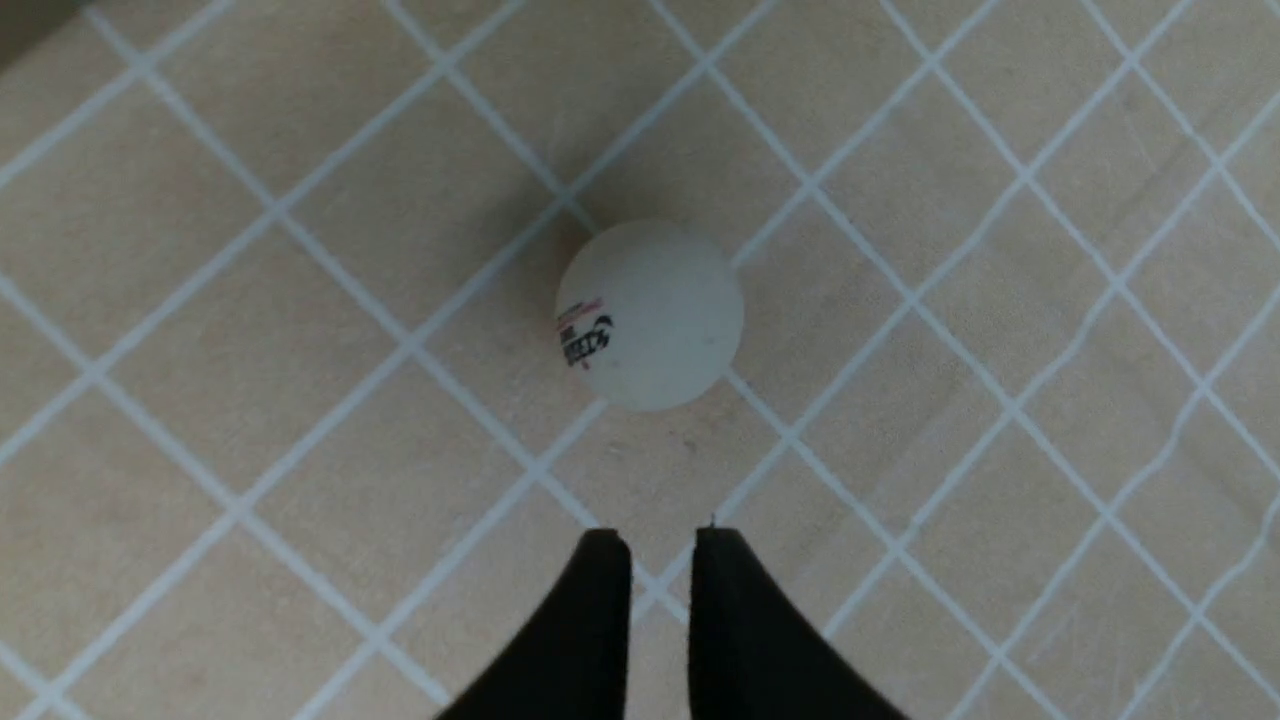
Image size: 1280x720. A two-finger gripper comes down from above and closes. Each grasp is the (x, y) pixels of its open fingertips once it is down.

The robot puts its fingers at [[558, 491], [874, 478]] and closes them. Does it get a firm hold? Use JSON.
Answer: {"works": false, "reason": "misses"}

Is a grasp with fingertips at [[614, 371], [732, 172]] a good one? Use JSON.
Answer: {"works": false, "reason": "finger_hits_object"}

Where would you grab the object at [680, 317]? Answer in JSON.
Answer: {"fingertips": [[565, 200], [690, 445]]}

